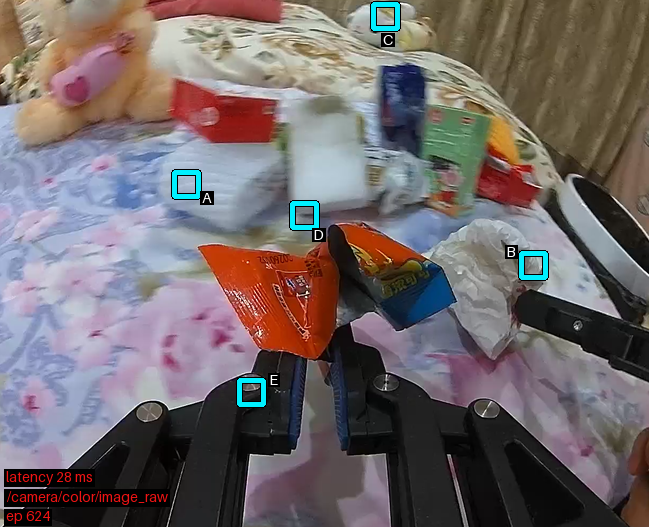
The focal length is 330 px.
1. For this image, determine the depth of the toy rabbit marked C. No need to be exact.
It's about 0.67 m away.
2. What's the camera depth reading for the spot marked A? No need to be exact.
That's 0.18 m.
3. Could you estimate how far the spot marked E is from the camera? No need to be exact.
It's about 0.08 m away.
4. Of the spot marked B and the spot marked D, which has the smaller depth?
The spot marked B is in front.
